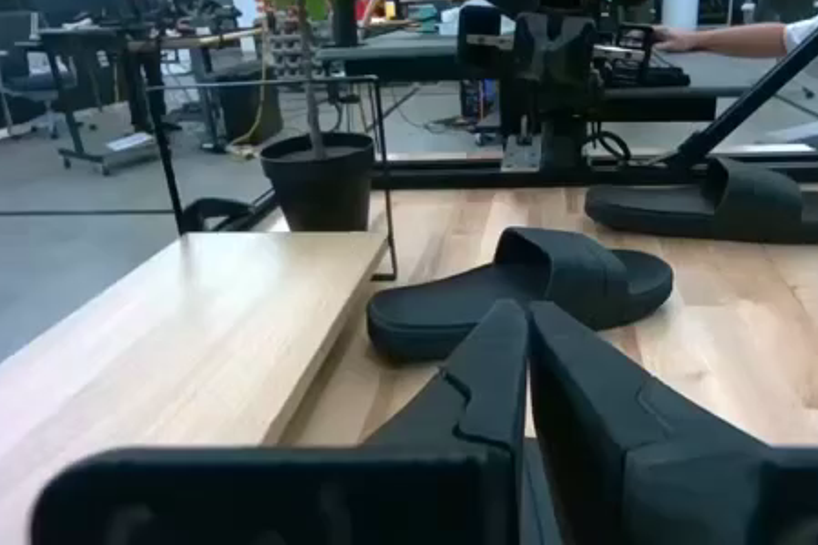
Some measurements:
How far to the side of the end effector does the strap at [585, 290] lie?
Options: 69 mm to the right | 69 mm to the left
69 mm to the right
